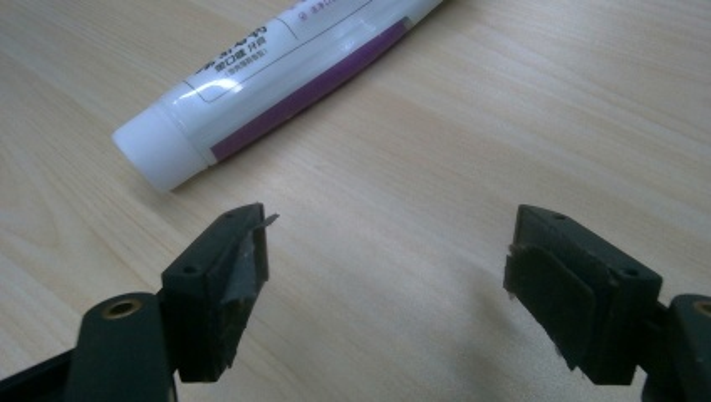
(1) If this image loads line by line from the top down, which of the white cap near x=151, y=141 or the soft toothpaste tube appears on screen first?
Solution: The soft toothpaste tube
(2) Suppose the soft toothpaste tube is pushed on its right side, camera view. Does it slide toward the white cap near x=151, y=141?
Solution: Yes
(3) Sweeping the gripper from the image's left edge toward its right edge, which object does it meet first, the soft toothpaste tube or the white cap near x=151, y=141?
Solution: The white cap
